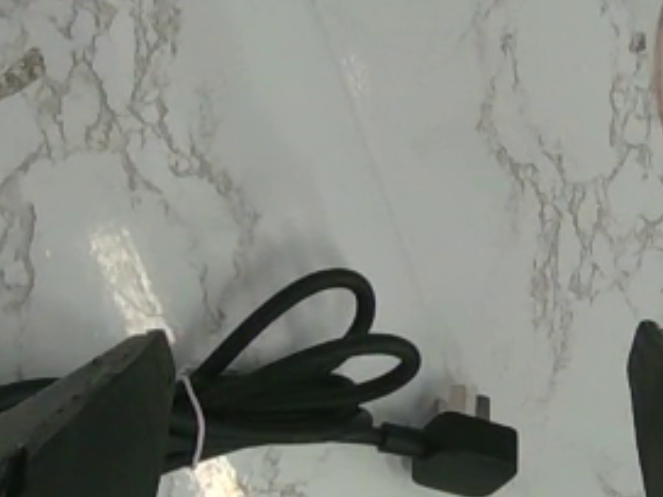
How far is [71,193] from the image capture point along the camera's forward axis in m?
0.32

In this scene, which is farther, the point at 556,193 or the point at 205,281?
the point at 556,193

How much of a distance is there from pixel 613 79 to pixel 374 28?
0.13 metres

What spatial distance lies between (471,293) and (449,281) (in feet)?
0.04

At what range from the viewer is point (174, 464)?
0.31 m

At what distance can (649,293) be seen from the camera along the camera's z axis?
0.45m

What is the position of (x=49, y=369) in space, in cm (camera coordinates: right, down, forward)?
(-8.9, 3.8, 31.4)

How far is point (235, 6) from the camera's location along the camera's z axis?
34.3cm

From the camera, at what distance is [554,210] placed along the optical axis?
417mm

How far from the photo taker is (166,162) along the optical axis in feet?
1.09

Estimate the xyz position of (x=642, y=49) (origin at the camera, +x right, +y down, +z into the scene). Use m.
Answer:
(0.148, -0.095, 0.443)

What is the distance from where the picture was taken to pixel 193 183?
0.34 meters

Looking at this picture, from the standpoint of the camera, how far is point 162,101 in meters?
0.33

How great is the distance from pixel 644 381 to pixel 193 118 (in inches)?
9.02

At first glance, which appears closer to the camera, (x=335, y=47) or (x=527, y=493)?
(x=335, y=47)

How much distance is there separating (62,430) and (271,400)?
0.713 feet

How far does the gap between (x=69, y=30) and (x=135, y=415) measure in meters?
0.21

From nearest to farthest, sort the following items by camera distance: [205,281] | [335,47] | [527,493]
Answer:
[205,281], [335,47], [527,493]

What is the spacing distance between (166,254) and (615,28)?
9.35 inches

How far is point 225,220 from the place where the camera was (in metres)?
0.34

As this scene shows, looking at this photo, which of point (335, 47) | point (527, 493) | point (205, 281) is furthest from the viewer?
point (527, 493)

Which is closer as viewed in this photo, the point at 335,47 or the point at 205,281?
the point at 205,281

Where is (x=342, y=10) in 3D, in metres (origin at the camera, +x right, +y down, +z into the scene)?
(0.005, -0.090, 0.364)
